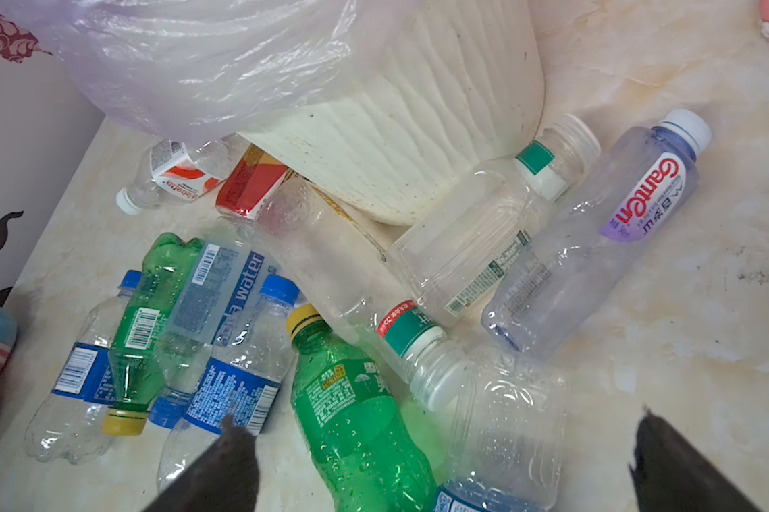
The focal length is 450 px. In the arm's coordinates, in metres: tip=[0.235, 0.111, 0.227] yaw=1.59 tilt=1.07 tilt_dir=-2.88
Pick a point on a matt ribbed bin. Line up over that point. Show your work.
Matt ribbed bin: pixel (447, 102)
Where the gripper would land: (600, 479)
Gap right in the image ≈ -0.042 m
Gap up in the image ≈ 0.179 m
Image right, in the arm's axes = (cos(yaw), sin(yaw)) = (cos(1.59), sin(1.59)) = (-0.019, 1.000)
Image up, in the arm's axes = (-sin(yaw), cos(yaw)) = (-1.000, -0.019)
Move = gap right · image right + gap up · image up = -0.042 · (-0.019, 1.000) + 0.179 · (-1.000, -0.019) = (-0.178, -0.045) m
Target = tip + move = (0.235, 0.111) + (-0.178, -0.045) = (0.057, 0.066) m
Distance to move = √((-0.178)² + (-0.045)²) = 0.184 m
Already lined up (within 0.02 m)? 0.184 ≥ 0.02, so no
